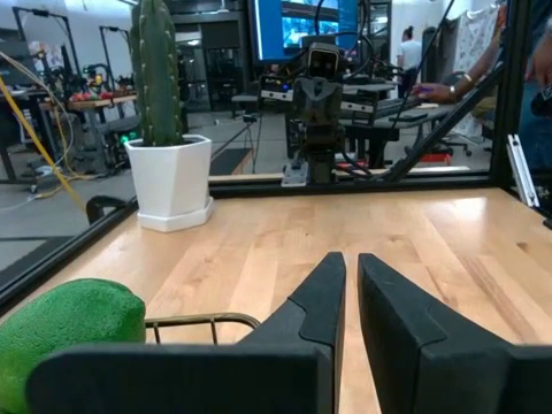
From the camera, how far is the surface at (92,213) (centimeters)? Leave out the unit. 73.1
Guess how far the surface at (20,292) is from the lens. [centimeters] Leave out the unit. 47.1
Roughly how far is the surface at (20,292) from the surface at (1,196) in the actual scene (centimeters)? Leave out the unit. 457.0
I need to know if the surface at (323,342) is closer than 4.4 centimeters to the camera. no
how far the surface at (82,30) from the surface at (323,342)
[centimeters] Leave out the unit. 628.0
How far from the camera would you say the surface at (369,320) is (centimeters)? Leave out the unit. 8.7
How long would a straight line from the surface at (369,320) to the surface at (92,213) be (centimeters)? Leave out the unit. 73.9
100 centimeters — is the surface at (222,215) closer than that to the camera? yes
